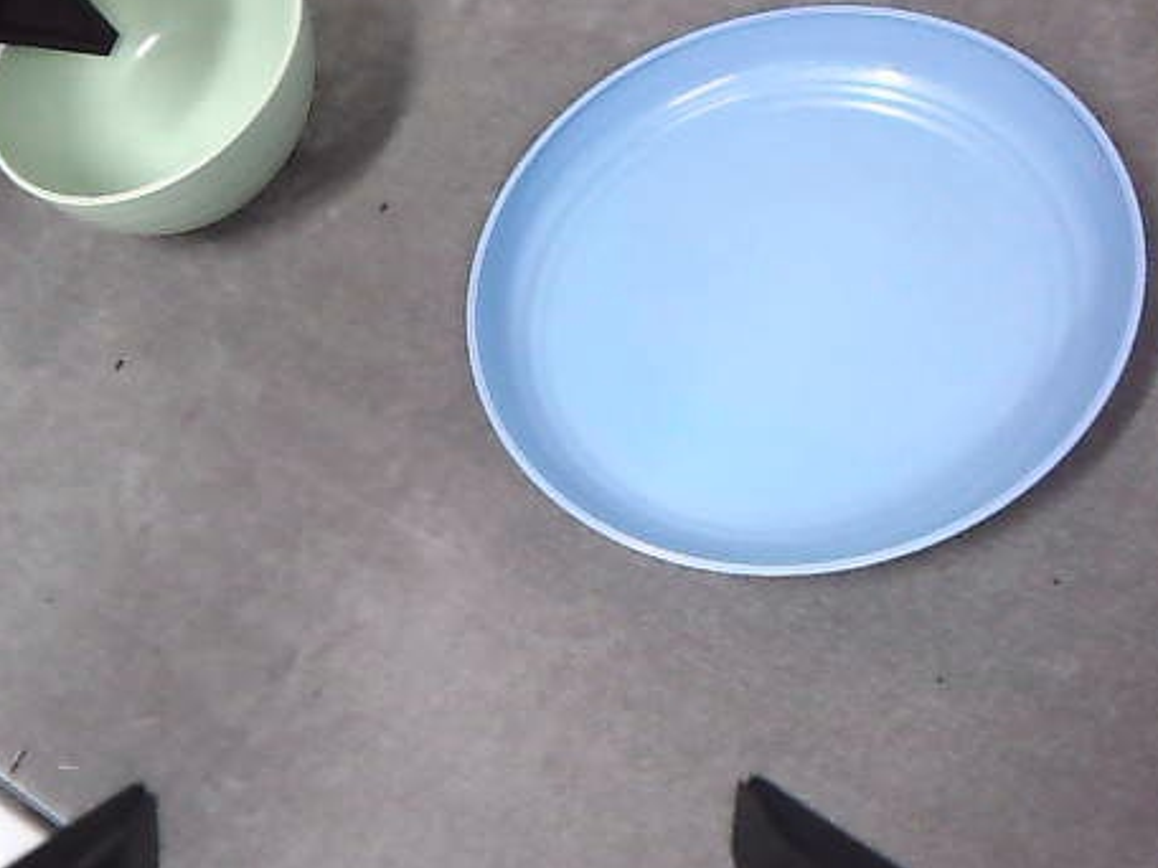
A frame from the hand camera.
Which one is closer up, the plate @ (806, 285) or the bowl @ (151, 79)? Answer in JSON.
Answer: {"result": "plate"}
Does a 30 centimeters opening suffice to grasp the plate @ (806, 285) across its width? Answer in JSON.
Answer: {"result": true}
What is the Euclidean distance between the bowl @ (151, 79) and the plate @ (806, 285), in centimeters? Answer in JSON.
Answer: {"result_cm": 31}
